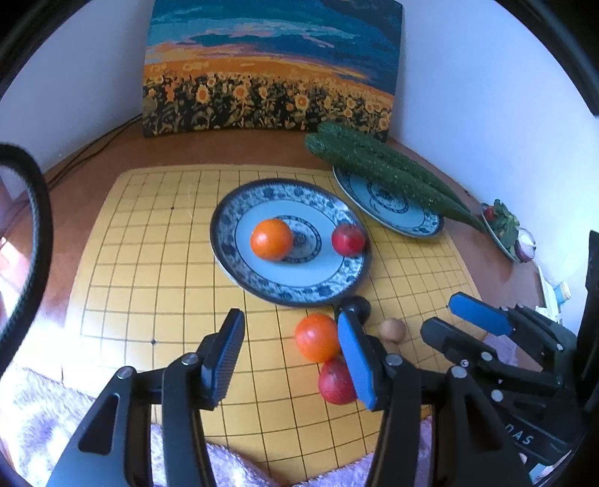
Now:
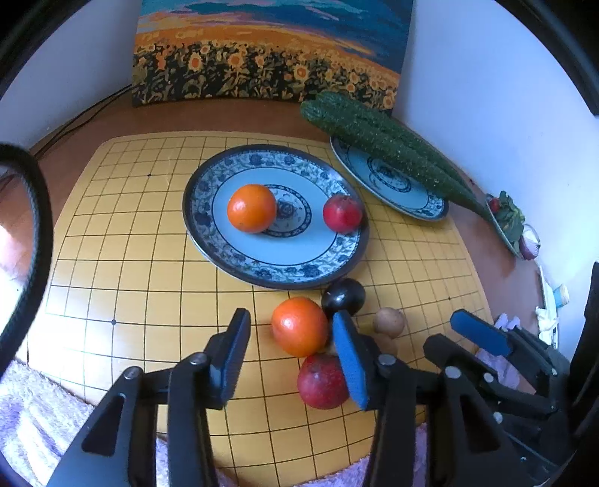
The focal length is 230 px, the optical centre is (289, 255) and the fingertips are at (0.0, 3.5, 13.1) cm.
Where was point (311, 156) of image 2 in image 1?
[317, 187]
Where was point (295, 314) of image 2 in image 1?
[312, 326]
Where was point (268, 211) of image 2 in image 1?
[286, 241]
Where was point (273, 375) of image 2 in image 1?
[297, 379]
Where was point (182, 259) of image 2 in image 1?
[213, 285]
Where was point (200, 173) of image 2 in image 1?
[221, 207]
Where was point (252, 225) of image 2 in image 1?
[273, 254]
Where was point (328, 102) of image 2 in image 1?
[329, 133]
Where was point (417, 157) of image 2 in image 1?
[413, 180]
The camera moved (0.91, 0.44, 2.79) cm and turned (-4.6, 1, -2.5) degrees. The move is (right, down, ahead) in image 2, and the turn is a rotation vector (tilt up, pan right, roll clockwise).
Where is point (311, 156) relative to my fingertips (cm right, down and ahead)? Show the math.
Match in image 1: (317, 187)
Lens distortion: too large to triangulate
Depth by eye ≈ 21.0 cm
Right of the camera ≈ 2.2 cm
Down from the camera ≈ -9.7 cm
From the fingertips = (right, down, depth) − fingertips = (2.2, -9.7, 21.0) − (0.0, 3.5, 13.1) = (2.2, -13.2, 7.9) cm
Is that point where the fingertips would close? no
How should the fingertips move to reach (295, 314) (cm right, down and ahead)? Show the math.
Match in image 1: (312, 326)
Lens distortion: too large to triangulate
Depth by eye ≈ 11.6 cm
Right of the camera = (x − centre x) × depth / focal length = (295 − 289) × 11.6 / 230 = 0.3 cm
Down from the camera = (y − centre y) × depth / focal length = (314 − 255) × 11.6 / 230 = 3.0 cm
From the fingertips = (right, down, depth) − fingertips = (0.3, 3.0, 11.6) − (0.0, 3.5, 13.1) = (0.3, -0.5, -1.5) cm
Is that point where the fingertips would close? yes
